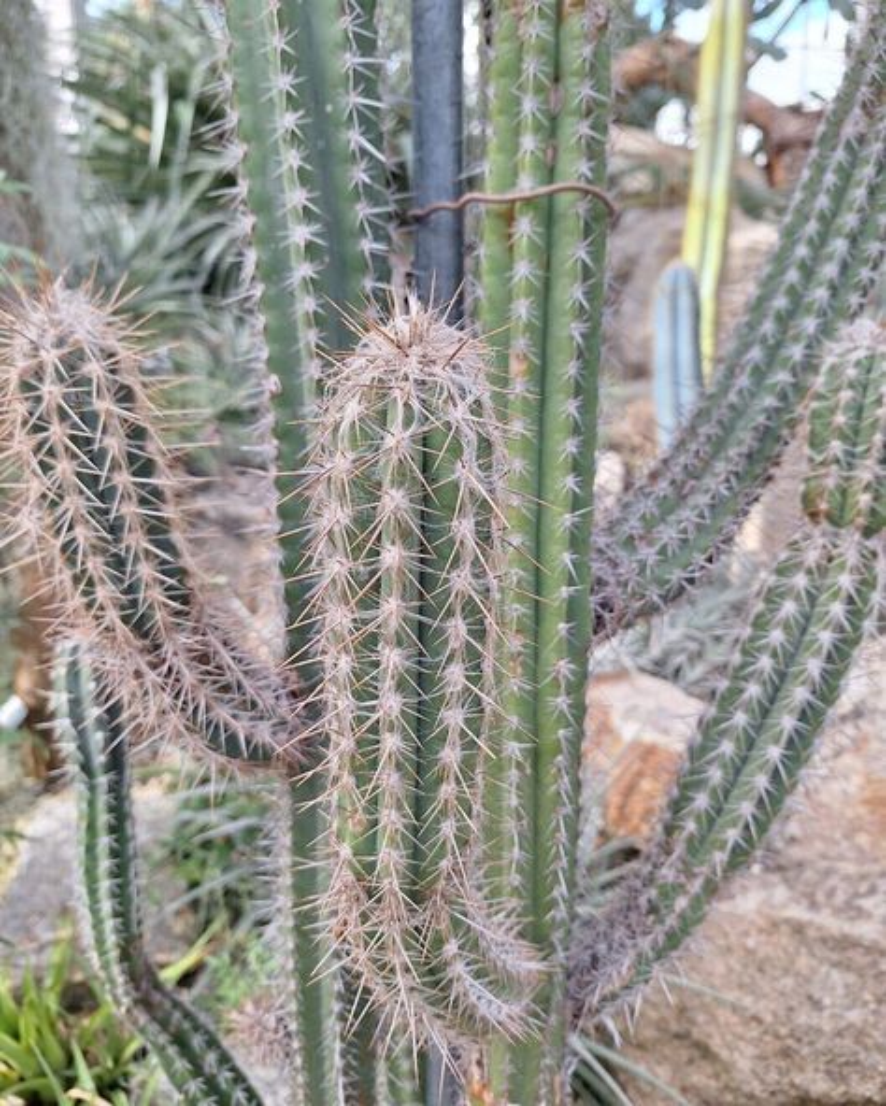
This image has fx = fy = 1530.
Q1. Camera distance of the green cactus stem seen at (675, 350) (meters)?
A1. 2.327 meters

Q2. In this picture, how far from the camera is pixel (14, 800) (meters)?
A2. 2.203 meters

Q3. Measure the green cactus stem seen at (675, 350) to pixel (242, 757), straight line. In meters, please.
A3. 1.410 meters

